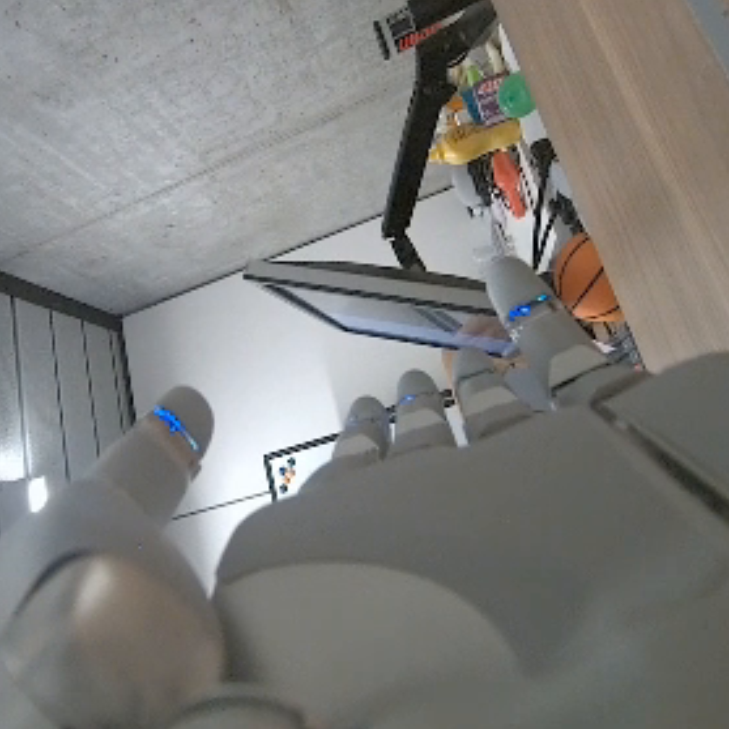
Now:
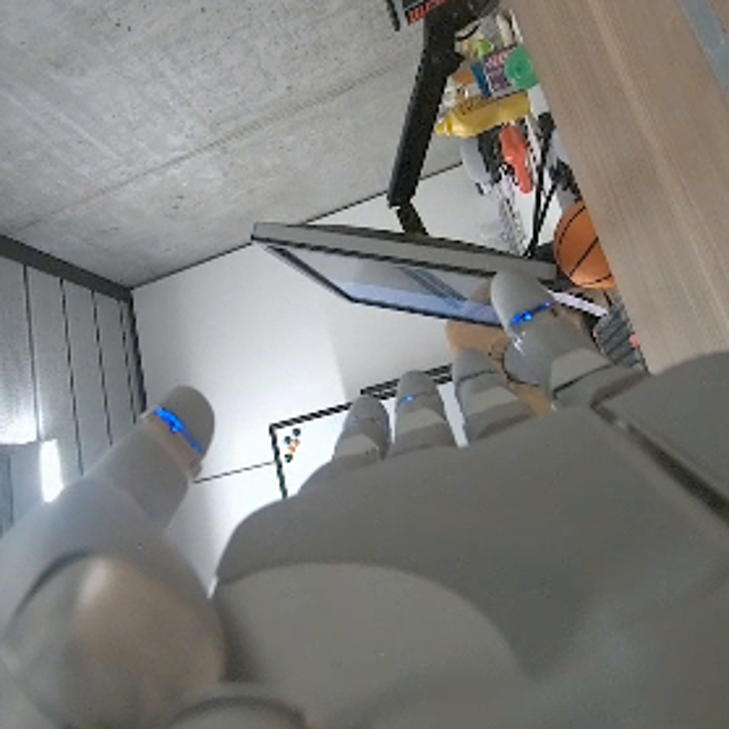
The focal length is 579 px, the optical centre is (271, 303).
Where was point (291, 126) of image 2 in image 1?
[281, 154]
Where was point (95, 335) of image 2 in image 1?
[85, 366]
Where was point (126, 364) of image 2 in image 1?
[117, 395]
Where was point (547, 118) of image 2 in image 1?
[545, 145]
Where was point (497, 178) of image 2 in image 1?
[488, 202]
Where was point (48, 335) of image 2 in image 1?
[36, 367]
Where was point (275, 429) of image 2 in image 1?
[269, 460]
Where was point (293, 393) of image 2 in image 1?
[288, 420]
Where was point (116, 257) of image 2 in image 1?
[105, 286]
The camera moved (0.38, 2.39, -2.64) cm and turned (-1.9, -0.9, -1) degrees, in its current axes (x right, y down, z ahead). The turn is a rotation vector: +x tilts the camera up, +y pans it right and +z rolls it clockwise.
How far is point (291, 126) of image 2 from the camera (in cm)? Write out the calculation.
Match in image 1: (281, 154)
Lens distortion: small, but non-square pixels can throw off triangulation
Depth by eye ≈ 185.5 cm
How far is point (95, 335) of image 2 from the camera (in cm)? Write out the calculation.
Match in image 1: (85, 366)
Lens distortion: small
Corrected for the turn = (85, 366) rotated by (1.9, 0.9, 1) degrees = (95, 343)
Disparity in y = 343 - 335 = 8 px, too small to triangulate
Depth by eye ≈ 241.7 cm
